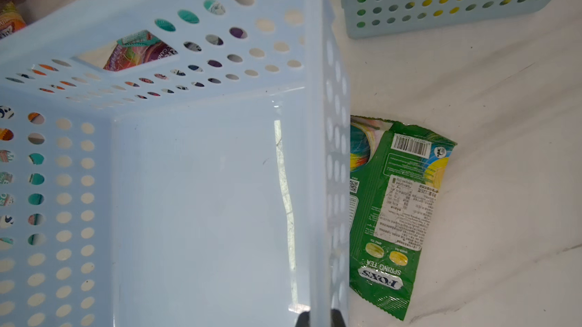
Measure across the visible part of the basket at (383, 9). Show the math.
Physical size ≈ 19.1 cm
Edge pixels: (344, 11), (535, 11)
Apparent size = 535 − 344 = 191 px
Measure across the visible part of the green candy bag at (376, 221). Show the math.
Physical size ≈ 16.1 cm
Edge pixels: (356, 291), (405, 125)
Apparent size = √((405 − 356)² + (291 − 125)²) = 173 px
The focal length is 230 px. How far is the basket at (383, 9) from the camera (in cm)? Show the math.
Depth = focal length × physical size / apparent size = 230 × 19.1 / 191 = 23.0 cm
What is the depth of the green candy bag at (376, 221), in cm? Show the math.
Depth = focal length × physical size / apparent size = 230 × 16.1 / 173 = 21.4 cm
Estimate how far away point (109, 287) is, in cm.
18.1
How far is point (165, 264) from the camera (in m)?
0.168
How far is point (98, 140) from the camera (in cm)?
17.8
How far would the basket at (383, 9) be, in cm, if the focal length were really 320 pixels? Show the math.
Depth = focal length × physical size / apparent size = 320 × 19.1 / 191 = 32.0 cm
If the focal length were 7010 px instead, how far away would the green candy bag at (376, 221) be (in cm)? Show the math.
Depth = focal length × physical size / apparent size = 7010 × 16.1 / 173 = 652.4 cm
